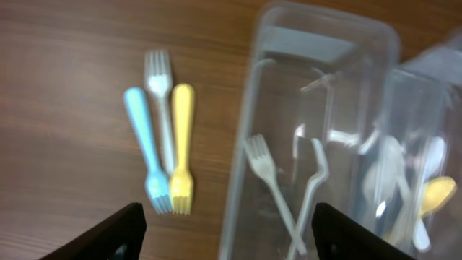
To get to the spot where the yellow fork at (182, 183) is, the yellow handle at (183, 91) should go, by the camera's axes, 1 mm left, 112 mm down and 4 mm back.
In image terms, the vertical direction the yellow fork at (182, 183) must move to reach the blue handle at (137, 107) is up.
Best lateral move for the gripper to line up with the light blue fork at (156, 184): left.
Compared with the white fork at (157, 75), the jaws are further to the right in the image.
The vertical direction in the picture that takes the light blue fork at (156, 184) to the white fork at (157, 75) is up.
In image terms, to be aligned with the gripper, the blue handle at (137, 107) must travel to the right.
